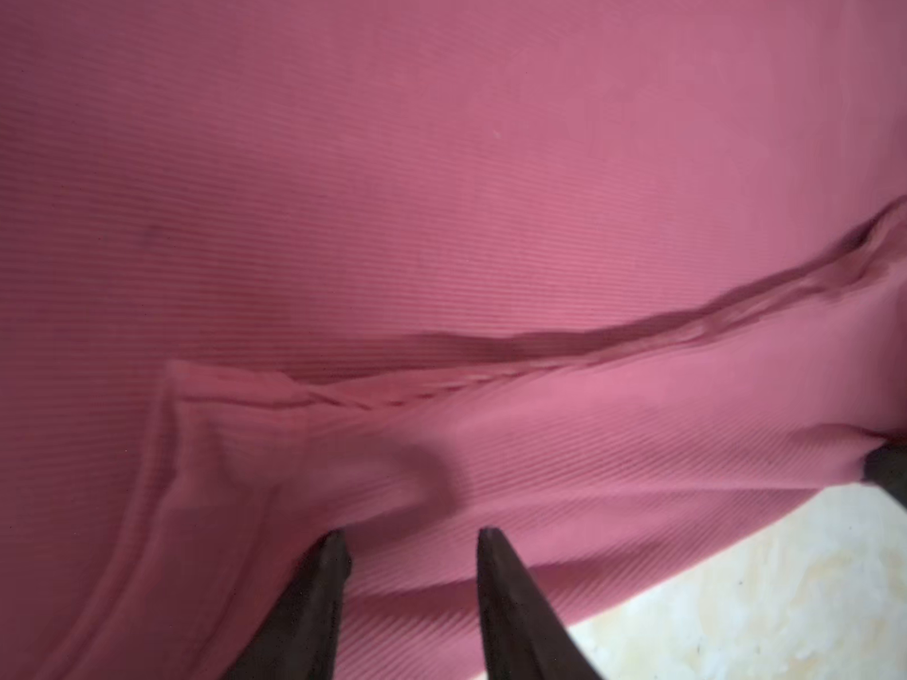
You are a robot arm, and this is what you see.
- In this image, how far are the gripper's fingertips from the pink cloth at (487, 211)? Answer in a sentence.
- Measured from the fingertips, the pink cloth is 85 mm away.
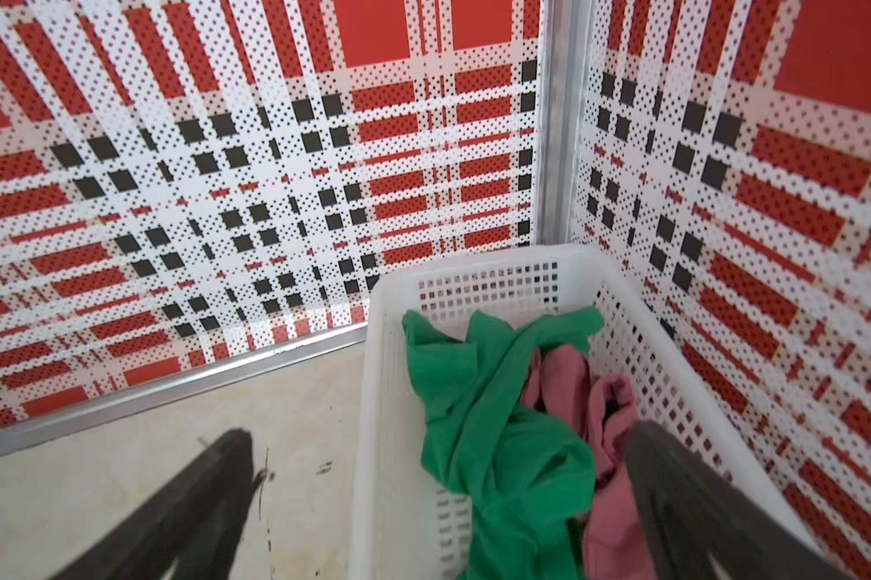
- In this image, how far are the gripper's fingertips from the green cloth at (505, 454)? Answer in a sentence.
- Measured from the fingertips, the green cloth is 231 mm away.
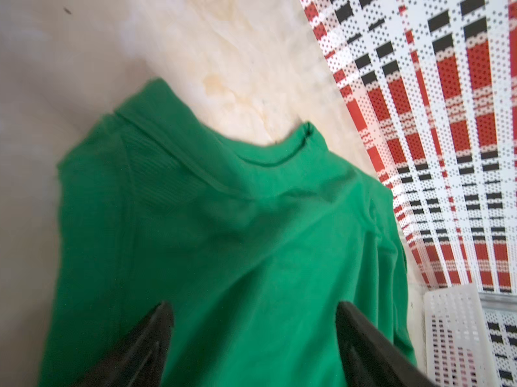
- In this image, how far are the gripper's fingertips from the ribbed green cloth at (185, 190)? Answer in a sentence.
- Measured from the fingertips, the ribbed green cloth is 69 mm away.
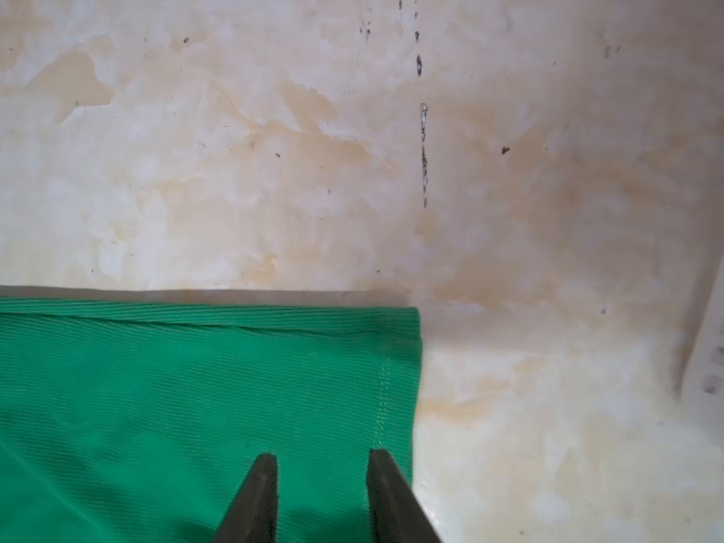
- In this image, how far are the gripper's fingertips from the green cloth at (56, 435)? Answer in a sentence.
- Measured from the fingertips, the green cloth is 146 mm away.
